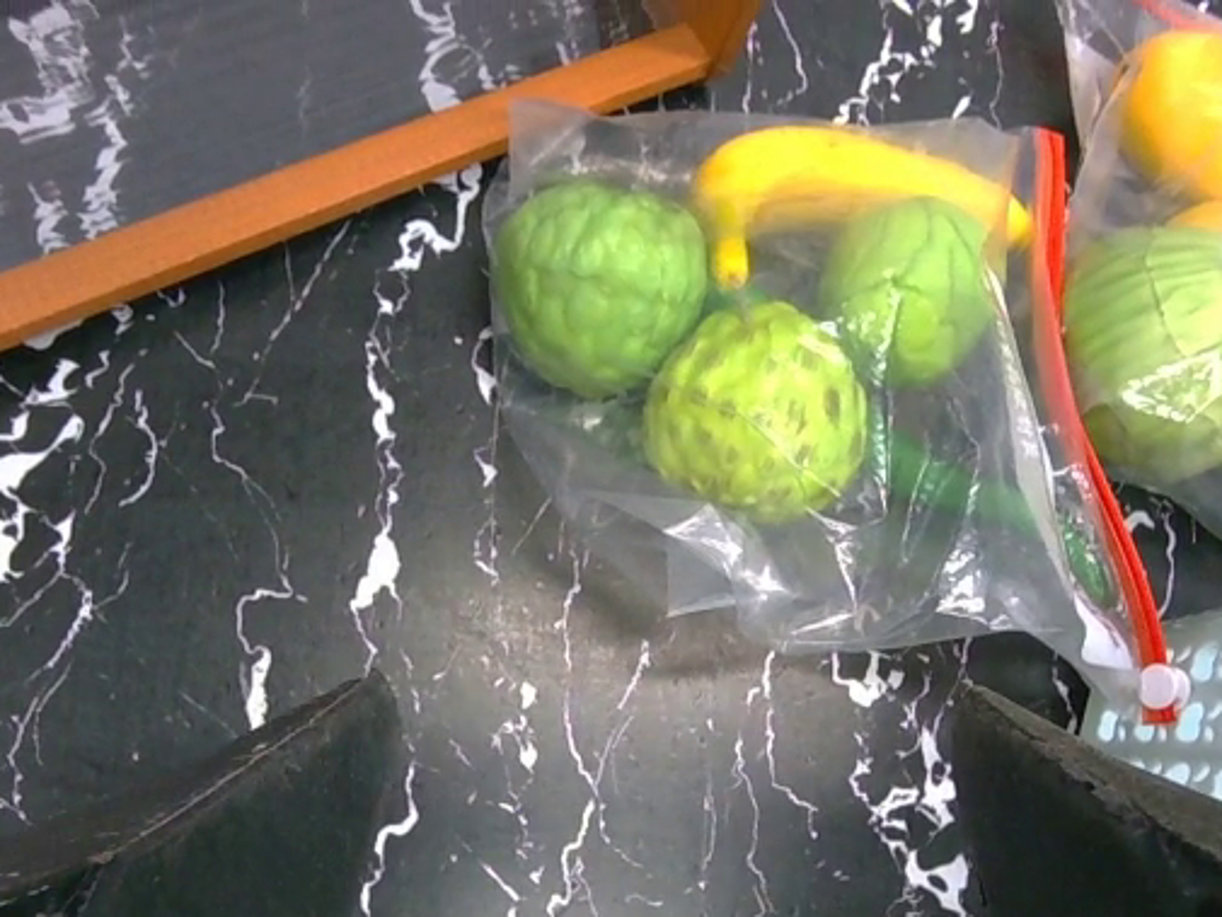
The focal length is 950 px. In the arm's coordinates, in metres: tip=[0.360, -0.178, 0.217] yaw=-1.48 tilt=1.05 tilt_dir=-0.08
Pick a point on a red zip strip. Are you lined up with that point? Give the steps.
Red zip strip: at (1048, 243)
Going straight down, the gripper lands at: (525, 721)
Offset right in the image ≈ 0.195 m
Offset up in the image ≈ 0.188 m
Image right, in the arm's axes = (cos(yaw), sin(yaw)) = (cos(-1.48), sin(-1.48)) = (0.091, -0.996)
Image up, in the arm's axes = (-sin(yaw), cos(yaw)) = (0.996, 0.091)
Move = offset right × image right + offset up × image up = 0.195 × (0.091, -0.996) + 0.188 × (0.996, 0.091) = (0.205, -0.177) m
New position = tip + move = (0.360, -0.178) + (0.205, -0.177) = (0.565, -0.355) m
Distance to move = √(0.205² + (-0.177)²) = 0.271 m
Lined up (within 0.02 m)? 0.271 ≥ 0.02, so no
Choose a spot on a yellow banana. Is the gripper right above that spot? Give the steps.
Yellow banana: at (790, 175)
Going straight down, the gripper lands at: (525, 721)
Offset right in the image ≈ 0.082 m
Offset up in the image ≈ 0.193 m
Image right, in the arm's axes = (cos(yaw), sin(yaw)) = (cos(-1.48), sin(-1.48)) = (0.091, -0.996)
Image up, in the arm's axes = (-sin(yaw), cos(yaw)) = (0.996, 0.091)
Move = offset right × image right + offset up × image up = 0.082 × (0.091, -0.996) + 0.193 × (0.996, 0.091) = (0.200, -0.064) m
New position = tip + move = (0.360, -0.178) + (0.200, -0.064) = (0.560, -0.242) m
Distance to move = √(0.200² + (-0.064)²) = 0.210 m
Lined up (within 0.02 m)? 0.210 ≥ 0.02, so no
